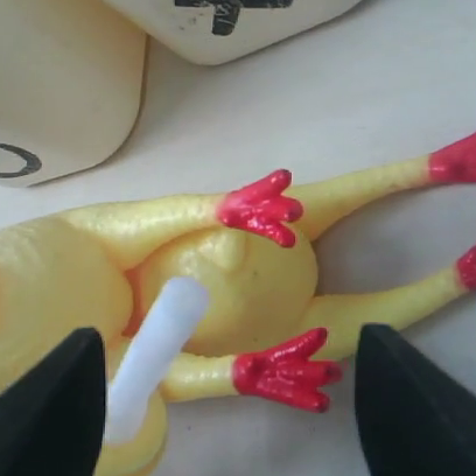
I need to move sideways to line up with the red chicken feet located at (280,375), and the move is 0.018 metres to the right.
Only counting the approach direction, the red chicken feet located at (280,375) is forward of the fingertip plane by 0.056 metres.
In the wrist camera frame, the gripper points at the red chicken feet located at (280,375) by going down.
